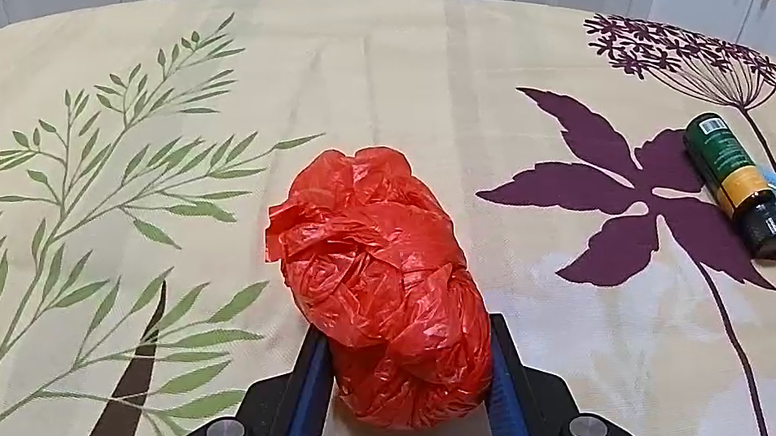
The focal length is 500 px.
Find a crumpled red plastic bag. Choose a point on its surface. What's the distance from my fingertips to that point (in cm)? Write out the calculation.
Where the fingertips would meet: pixel (404, 342), depth ≈ 13.1 cm
Crumpled red plastic bag: pixel (387, 293), depth ≈ 10.6 cm
Ahead = object depth - fingertip depth = 10.6 - 13.1 = -2.5 cm
Right of the fingertips ≈ -0.4 cm
Down from the fingertips ≈ -1.8 cm
Distance = √(ahead² + right² + down²) = √((-2.5)² + (-0.4)² + (-1.8)²) = 3.1 cm
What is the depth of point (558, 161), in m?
0.20
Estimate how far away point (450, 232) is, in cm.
12.5
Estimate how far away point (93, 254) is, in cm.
15.8
